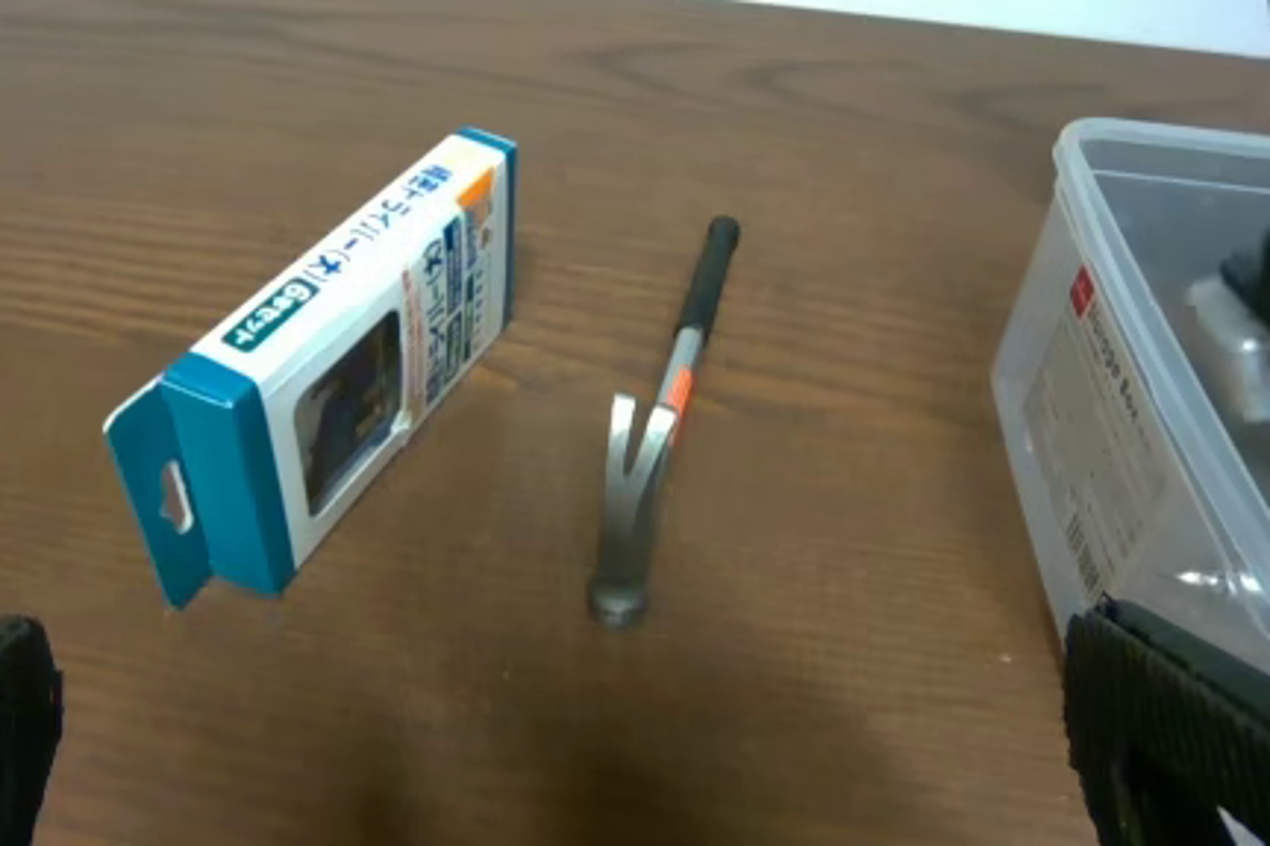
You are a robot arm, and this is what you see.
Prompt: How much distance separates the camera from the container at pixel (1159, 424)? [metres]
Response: The depth is 0.207 m.

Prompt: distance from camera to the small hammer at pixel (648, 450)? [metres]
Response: 0.237 m from the camera.

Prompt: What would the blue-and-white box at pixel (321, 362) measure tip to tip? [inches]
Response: 5.6 in, roughly.

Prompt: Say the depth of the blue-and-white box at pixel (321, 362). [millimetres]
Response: The blue-and-white box at pixel (321, 362) sits about 238 mm away.

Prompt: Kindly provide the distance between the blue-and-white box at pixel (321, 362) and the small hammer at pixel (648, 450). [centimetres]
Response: I'd say 8.4 cm.

